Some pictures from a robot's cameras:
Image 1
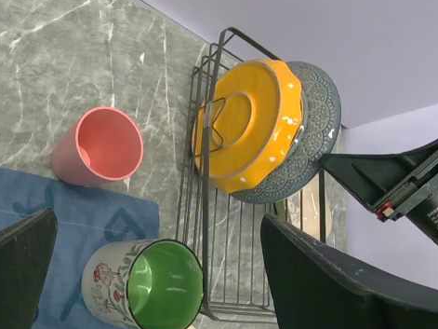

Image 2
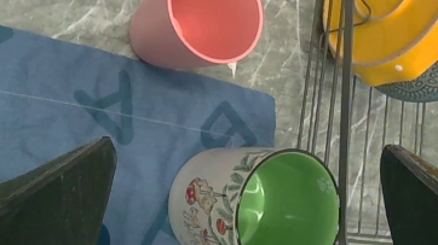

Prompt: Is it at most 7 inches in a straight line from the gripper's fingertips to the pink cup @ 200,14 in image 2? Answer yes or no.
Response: no

